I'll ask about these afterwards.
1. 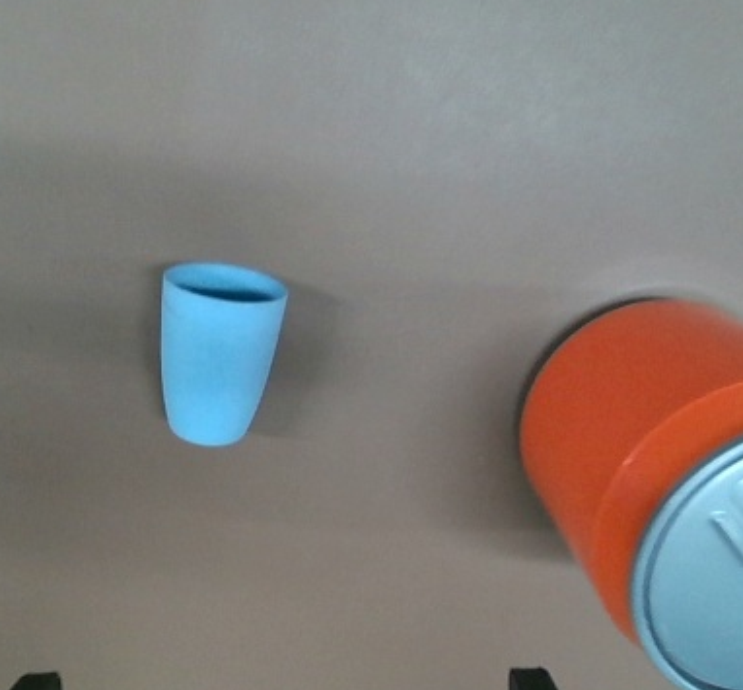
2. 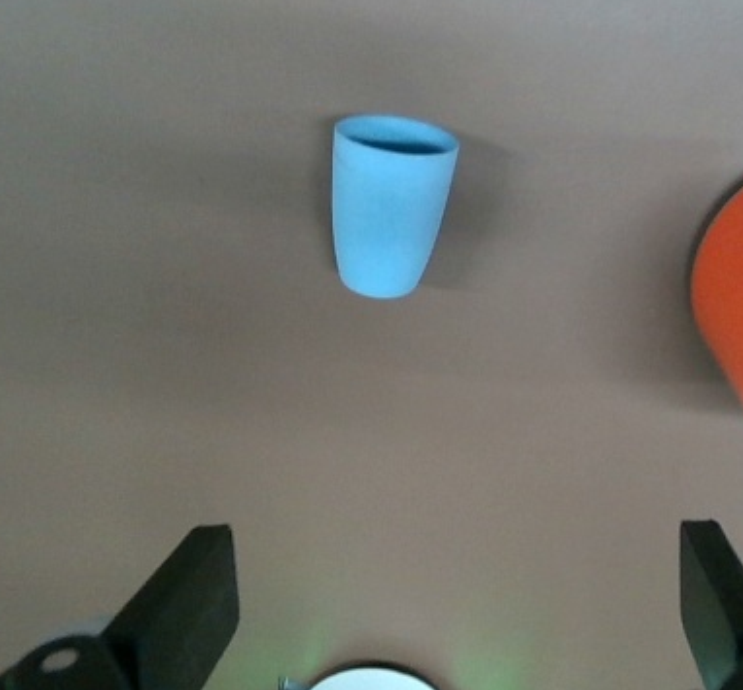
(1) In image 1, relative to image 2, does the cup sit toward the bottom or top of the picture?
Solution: Bottom
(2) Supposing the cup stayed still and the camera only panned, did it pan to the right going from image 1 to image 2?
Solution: No
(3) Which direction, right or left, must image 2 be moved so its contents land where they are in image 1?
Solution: Left
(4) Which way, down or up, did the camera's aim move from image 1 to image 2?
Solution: Down
